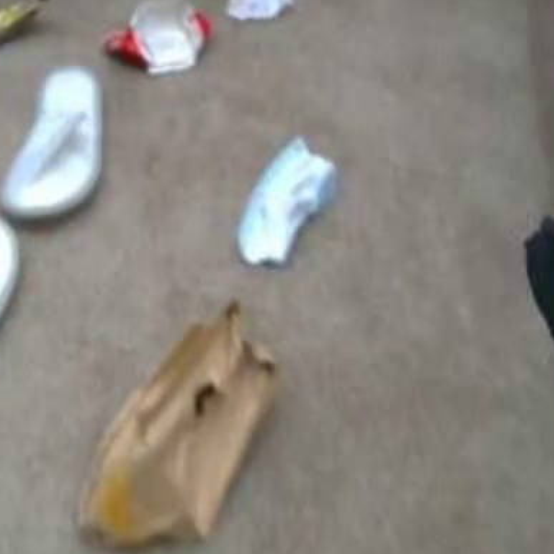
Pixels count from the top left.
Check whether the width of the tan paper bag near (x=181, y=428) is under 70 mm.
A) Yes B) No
B
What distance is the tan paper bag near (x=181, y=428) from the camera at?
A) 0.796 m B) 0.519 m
B
